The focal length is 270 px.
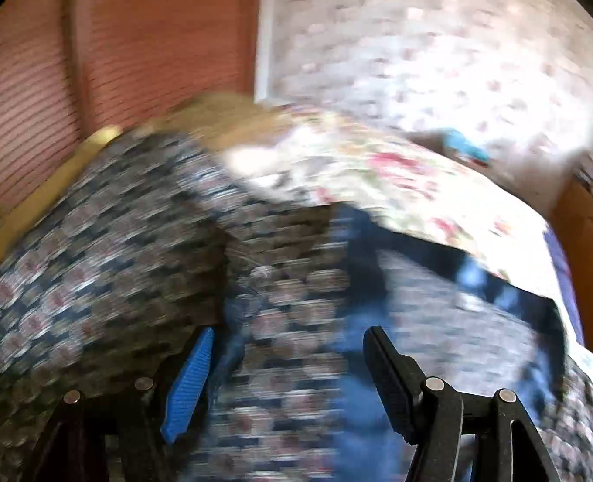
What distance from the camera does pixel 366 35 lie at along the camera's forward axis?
4.074 ft

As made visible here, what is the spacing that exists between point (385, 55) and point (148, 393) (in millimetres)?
1720

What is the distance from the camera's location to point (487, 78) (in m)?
1.052

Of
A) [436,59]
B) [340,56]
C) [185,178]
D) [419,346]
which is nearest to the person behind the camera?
[419,346]

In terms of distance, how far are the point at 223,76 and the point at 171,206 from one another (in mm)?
887

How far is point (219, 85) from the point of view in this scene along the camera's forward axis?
82.1cm

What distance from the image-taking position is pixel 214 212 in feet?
0.494

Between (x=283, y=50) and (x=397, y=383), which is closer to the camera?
(x=397, y=383)

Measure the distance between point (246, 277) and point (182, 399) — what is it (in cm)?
7.3

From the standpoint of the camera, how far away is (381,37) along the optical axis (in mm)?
1211

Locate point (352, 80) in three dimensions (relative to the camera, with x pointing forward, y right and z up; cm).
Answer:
(143.3, 33.4, 96.6)

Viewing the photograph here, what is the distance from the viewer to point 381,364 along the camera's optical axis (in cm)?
8.3

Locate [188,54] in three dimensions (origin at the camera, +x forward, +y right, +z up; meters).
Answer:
(0.636, -0.307, 0.558)

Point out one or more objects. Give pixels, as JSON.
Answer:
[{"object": "garment", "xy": [138, 269]}]

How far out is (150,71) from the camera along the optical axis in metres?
0.555

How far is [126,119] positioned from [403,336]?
2.471ft

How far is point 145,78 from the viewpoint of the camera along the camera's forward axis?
55.4cm
